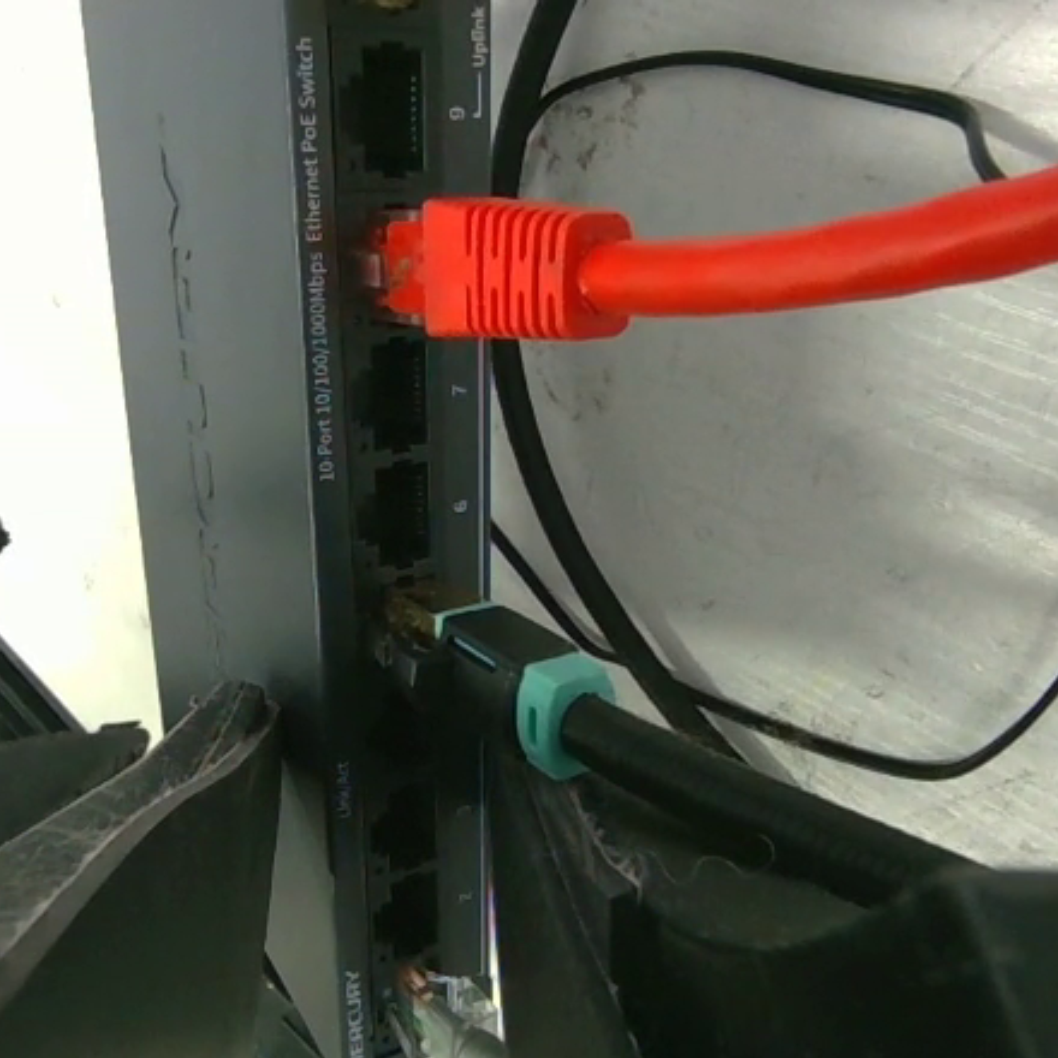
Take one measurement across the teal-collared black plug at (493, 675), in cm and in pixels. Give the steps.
Actual size ~ 1.2 cm
Endpoints: (467, 710), (535, 623)
Apparent size = sqrt((535 - 467)**2 + (710 - 623)**2) = 110 px
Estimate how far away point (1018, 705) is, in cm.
17.6
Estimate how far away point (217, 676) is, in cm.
15.7
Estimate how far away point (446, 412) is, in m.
0.117
